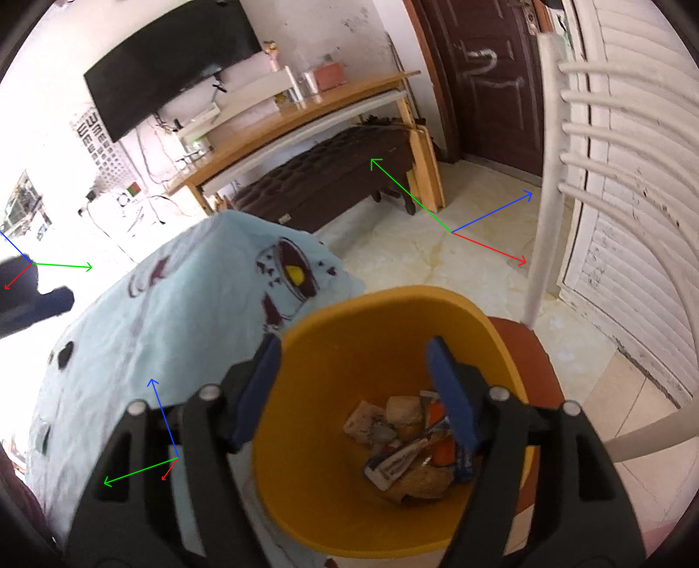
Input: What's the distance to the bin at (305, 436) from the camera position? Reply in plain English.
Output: In this image, the depth of the bin at (305, 436) is roughly 26.3 cm.
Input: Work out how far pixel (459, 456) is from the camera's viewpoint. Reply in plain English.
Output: Measured from the camera, pixel (459, 456) is 27.6 cm away.
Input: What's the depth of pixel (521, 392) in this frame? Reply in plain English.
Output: The depth of pixel (521, 392) is 14.1 cm.
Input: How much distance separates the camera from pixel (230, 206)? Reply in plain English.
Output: From the viewpoint of this photo, pixel (230, 206) is 110.5 cm away.
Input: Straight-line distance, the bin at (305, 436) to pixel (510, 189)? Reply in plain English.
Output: The segment joining the bin at (305, 436) and pixel (510, 189) has a length of 155.3 cm.
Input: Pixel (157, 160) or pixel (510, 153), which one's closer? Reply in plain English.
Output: The nearer to the camera, of pixel (510, 153) and pixel (157, 160), is pixel (157, 160).
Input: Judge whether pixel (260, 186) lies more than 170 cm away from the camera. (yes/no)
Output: no
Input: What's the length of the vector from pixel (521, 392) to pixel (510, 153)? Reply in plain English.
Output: The actual distance between pixel (521, 392) and pixel (510, 153) is close to 161.7 cm.
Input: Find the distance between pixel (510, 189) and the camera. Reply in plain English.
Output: Seen from the camera, pixel (510, 189) lies at a depth of 129.7 cm.
